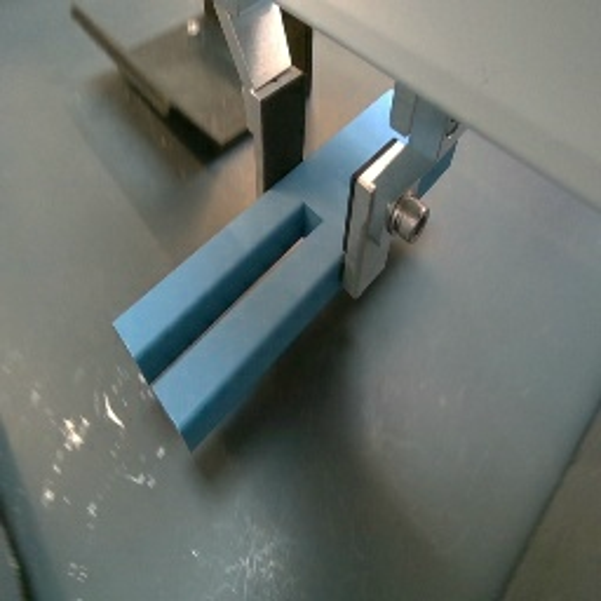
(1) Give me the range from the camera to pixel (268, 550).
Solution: ~12.6 centimeters
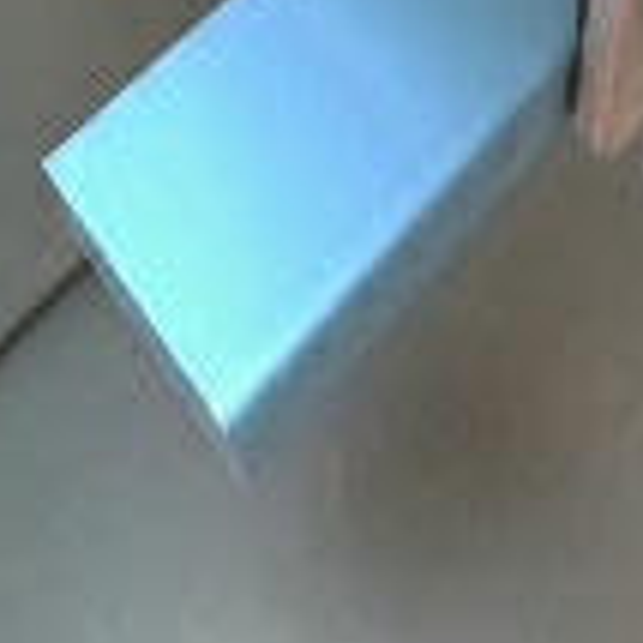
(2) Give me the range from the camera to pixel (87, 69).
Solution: ~29.0 centimeters
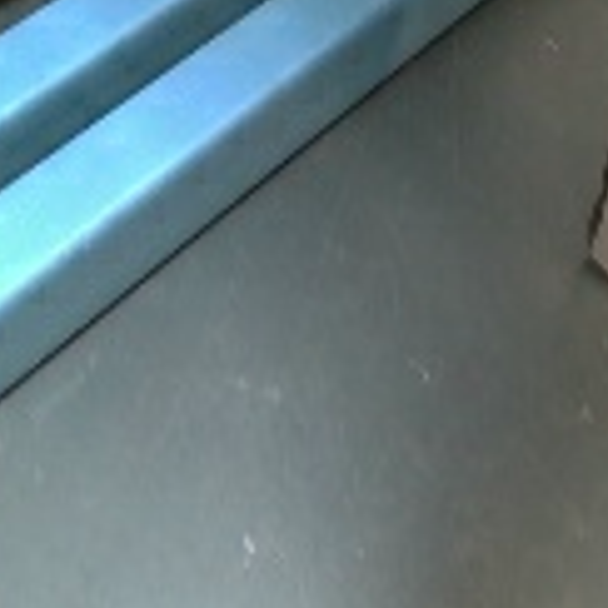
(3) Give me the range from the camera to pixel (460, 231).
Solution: ~13.1 centimeters
